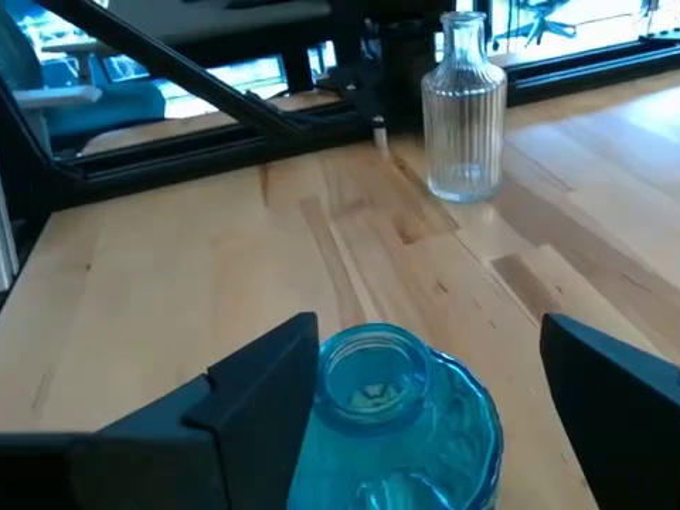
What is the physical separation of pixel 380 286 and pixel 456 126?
0.129m

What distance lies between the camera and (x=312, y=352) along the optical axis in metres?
0.099

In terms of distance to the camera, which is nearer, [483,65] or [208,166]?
[483,65]

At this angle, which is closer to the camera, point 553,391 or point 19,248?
point 553,391

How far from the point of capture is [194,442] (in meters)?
0.055

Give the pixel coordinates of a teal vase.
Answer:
[401, 411]

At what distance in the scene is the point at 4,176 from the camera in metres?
0.400

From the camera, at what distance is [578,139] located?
400 millimetres

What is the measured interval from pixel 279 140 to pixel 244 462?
1.336 feet

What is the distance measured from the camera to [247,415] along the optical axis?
2.65 inches

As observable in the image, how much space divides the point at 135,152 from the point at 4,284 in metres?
0.171

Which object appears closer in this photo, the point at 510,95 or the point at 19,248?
the point at 19,248

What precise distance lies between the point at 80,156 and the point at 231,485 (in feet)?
1.549

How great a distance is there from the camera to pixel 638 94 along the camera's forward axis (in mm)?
457

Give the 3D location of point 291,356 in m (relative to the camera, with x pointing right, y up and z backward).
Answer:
(-0.009, -0.018, -0.085)

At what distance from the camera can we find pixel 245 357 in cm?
8.2

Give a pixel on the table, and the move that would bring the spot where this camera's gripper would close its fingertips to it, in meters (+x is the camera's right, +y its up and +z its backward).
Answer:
[663,213], offset (0.206, 0.048, -0.193)

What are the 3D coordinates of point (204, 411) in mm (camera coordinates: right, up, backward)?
(-18, -21, -64)

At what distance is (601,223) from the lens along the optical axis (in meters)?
0.304
